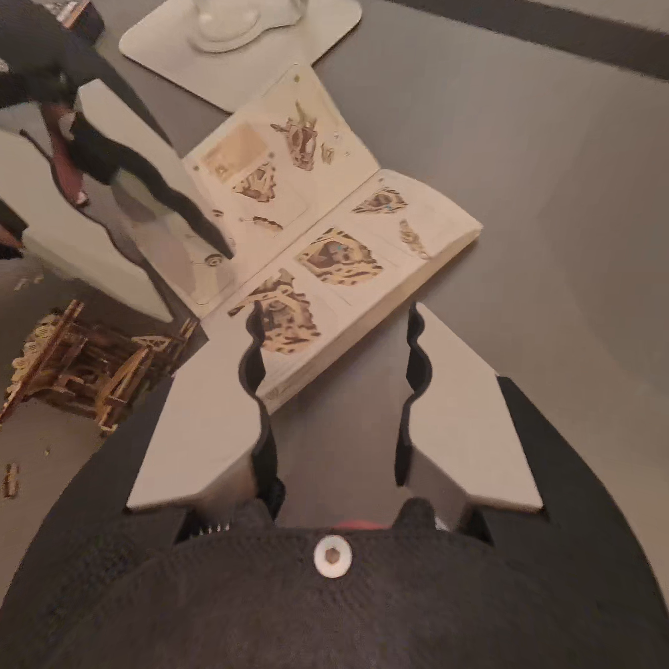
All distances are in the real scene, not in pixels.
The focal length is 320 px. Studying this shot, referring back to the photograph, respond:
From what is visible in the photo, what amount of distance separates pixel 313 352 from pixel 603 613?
0.147 m

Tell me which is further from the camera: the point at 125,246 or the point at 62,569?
the point at 125,246

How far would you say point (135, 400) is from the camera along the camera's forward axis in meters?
0.188

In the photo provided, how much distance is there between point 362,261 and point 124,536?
0.169 m

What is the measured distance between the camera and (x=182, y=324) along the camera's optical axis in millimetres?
213

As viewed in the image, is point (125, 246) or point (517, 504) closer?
point (517, 504)

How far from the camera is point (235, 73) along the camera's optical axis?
29.5 centimetres

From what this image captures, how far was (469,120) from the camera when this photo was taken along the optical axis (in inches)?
9.24

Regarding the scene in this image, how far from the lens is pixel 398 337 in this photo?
7.32 inches

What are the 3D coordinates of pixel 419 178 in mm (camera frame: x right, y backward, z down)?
(59, -224, -109)

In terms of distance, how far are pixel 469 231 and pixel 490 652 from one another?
0.615 ft

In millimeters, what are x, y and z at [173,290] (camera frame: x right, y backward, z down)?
(-112, -224, -30)

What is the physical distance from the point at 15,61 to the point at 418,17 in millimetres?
308

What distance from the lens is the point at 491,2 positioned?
0.904 ft

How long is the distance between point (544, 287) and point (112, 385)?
239 mm

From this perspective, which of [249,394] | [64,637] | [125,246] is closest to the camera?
[64,637]

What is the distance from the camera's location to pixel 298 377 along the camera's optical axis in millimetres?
177

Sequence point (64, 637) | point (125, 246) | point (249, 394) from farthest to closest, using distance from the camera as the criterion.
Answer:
point (125, 246) → point (249, 394) → point (64, 637)

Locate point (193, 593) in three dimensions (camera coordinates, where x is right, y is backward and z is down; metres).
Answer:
(-0.020, -0.046, 0.036)

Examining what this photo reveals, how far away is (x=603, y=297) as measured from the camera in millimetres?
174

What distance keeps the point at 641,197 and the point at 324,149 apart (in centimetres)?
19.9

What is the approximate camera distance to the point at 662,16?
0.238 meters

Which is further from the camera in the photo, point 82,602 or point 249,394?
point 249,394
